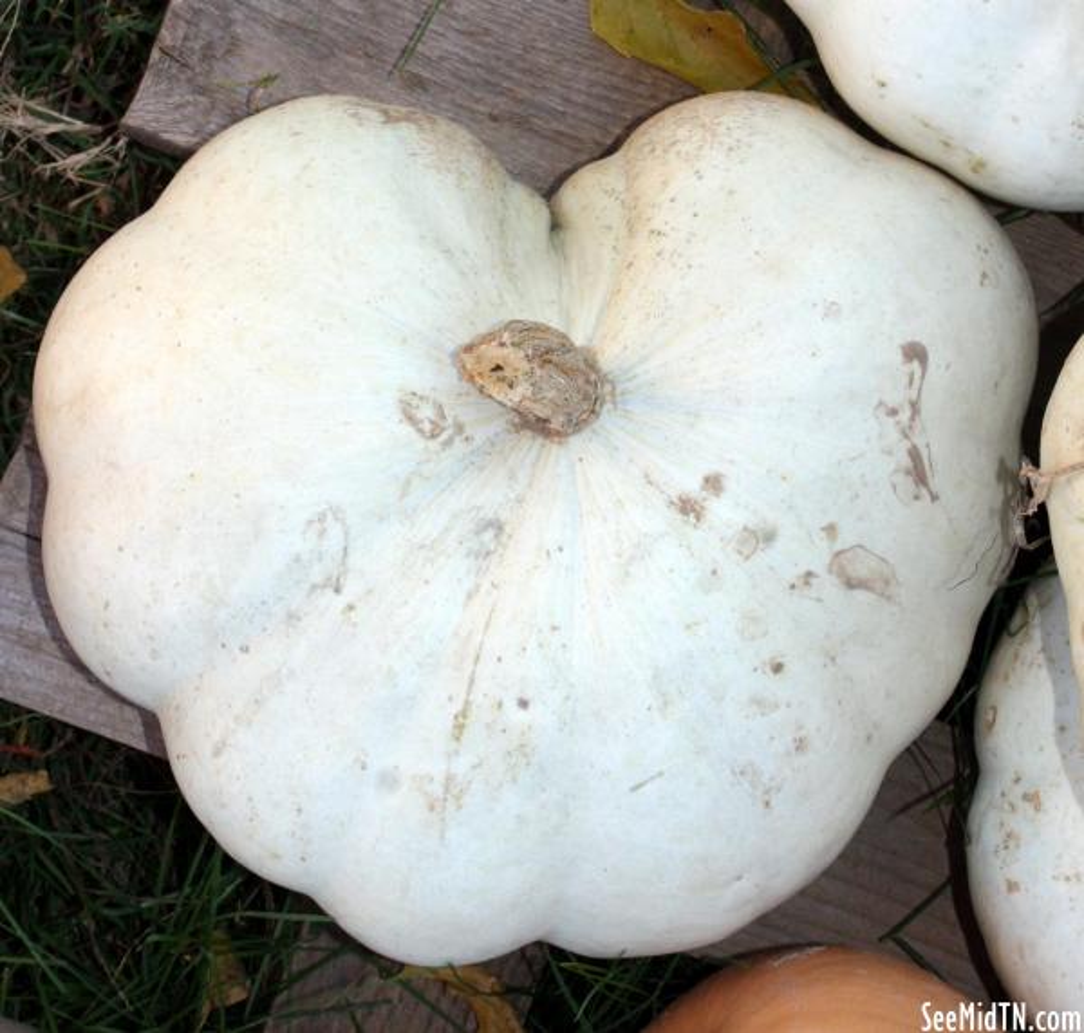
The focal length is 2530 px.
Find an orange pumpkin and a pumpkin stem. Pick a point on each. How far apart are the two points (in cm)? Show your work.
Orange pumpkin: pixel (813, 994), depth ≈ 87.8 cm
Pumpkin stem: pixel (535, 376), depth ≈ 76.5 cm
Difference in the image plane ≈ 22.9 cm
Depth difference = 87.8 - 76.5 = 11.3 cm
Straight-line distance = √(difference in the image plane² + depth difference²) = √(22.9² + 11.3²) = 25.5 cm
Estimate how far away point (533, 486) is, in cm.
78.3
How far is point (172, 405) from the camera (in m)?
0.79
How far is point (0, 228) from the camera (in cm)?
102.7
